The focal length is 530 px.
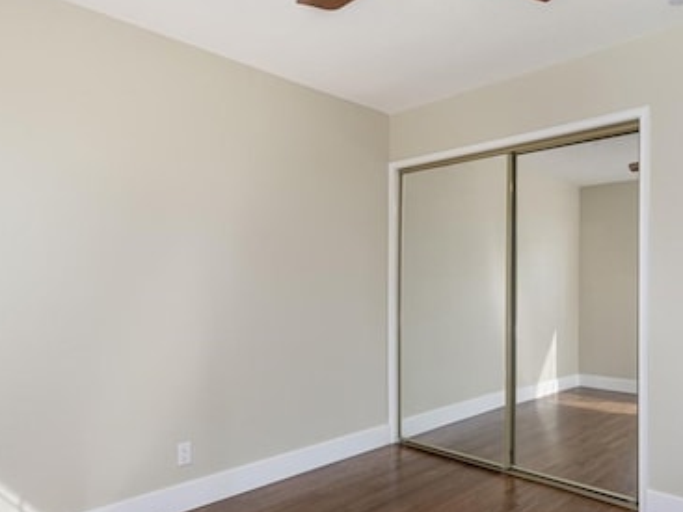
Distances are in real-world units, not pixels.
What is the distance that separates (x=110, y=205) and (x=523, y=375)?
2.80m

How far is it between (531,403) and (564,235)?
1213 millimetres

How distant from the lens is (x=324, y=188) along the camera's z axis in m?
3.69

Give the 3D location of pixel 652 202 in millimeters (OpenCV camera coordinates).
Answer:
(1648, -281, 2733)

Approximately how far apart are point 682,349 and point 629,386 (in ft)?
1.91

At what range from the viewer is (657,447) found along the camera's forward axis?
8.61 feet

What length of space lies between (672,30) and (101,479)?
3.66 metres

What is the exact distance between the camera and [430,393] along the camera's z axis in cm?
407

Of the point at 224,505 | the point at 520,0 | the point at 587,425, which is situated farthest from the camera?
the point at 587,425

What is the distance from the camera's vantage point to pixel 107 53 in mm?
2771

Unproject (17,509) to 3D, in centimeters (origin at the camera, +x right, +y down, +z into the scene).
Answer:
(-143, 113, 238)

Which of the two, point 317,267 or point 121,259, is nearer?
point 121,259

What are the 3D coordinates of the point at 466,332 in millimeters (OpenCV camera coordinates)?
(963, 591, 3982)

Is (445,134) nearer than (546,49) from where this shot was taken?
No

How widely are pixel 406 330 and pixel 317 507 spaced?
1604 mm

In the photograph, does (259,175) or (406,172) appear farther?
(406,172)

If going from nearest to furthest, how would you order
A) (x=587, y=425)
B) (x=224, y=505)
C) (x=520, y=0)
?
(x=520, y=0)
(x=224, y=505)
(x=587, y=425)

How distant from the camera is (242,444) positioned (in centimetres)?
316

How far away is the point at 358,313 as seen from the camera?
386cm

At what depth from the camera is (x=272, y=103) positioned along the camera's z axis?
135 inches

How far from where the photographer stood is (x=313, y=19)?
8.99 feet

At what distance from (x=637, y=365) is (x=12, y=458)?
3.10 m

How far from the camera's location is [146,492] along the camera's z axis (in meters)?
2.76
